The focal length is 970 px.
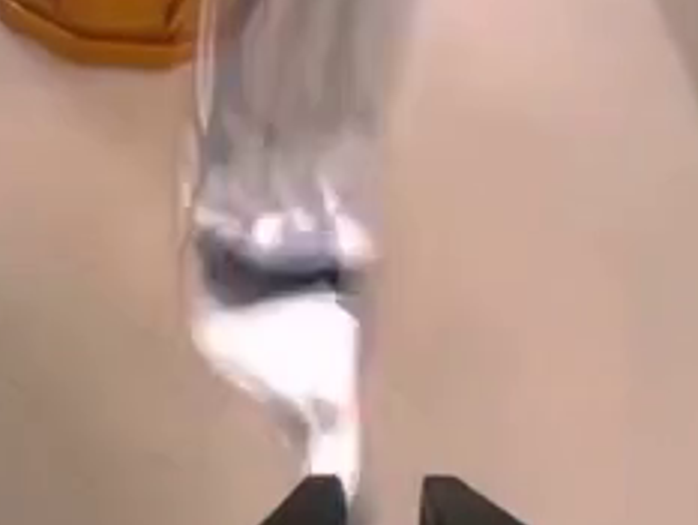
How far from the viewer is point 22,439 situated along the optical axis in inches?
7.08

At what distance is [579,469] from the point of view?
213 millimetres

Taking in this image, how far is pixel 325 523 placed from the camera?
89mm

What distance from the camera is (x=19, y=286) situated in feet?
0.62
